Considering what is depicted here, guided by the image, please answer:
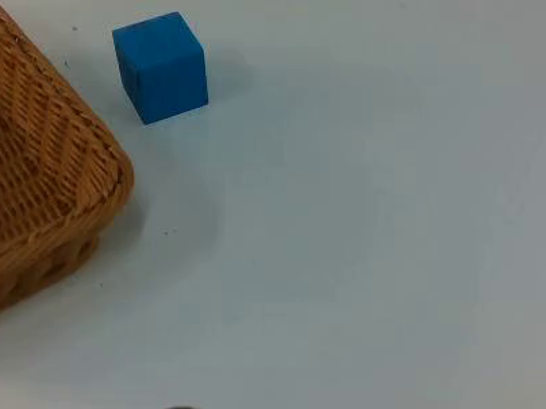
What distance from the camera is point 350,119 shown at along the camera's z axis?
58.0cm

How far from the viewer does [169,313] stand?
0.472 meters

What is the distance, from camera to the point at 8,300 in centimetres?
46.8

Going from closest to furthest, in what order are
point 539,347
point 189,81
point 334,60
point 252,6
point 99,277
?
point 539,347
point 99,277
point 189,81
point 334,60
point 252,6

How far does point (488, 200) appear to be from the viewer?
1.723 ft

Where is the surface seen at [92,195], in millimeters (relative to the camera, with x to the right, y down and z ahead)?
(-107, -6, 483)

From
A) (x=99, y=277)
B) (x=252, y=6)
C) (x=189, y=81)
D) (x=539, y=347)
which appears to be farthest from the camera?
(x=252, y=6)

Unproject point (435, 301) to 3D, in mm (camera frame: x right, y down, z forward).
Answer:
(93, 56, 473)

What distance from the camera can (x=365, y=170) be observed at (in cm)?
54.6

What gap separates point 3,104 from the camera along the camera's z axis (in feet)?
1.881

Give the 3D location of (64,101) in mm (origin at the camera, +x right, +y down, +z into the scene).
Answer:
(-127, -63, 502)

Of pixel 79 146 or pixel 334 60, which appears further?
pixel 334 60

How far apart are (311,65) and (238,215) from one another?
15.7cm

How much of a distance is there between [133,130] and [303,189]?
5.22 inches

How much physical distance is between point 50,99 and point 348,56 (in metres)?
0.231

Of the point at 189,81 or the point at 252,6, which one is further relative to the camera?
the point at 252,6

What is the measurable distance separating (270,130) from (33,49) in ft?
0.546

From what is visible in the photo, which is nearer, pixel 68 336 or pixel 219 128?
pixel 68 336

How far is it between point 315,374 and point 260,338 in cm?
3.8

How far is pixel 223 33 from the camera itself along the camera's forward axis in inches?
25.61

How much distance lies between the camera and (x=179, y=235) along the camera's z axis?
1.679 ft

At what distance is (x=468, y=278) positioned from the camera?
1.588 feet

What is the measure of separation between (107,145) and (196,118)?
121 millimetres
